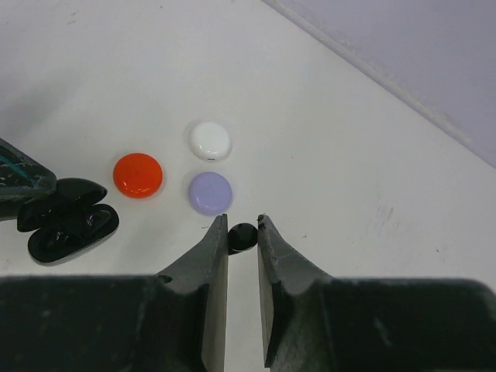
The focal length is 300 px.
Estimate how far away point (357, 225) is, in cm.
40.8
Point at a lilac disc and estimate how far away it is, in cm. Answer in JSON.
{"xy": [209, 191], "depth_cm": 32.6}
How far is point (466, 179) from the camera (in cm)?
53.7
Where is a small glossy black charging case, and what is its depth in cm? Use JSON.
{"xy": [70, 222], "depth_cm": 16.3}
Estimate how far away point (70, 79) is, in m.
0.33
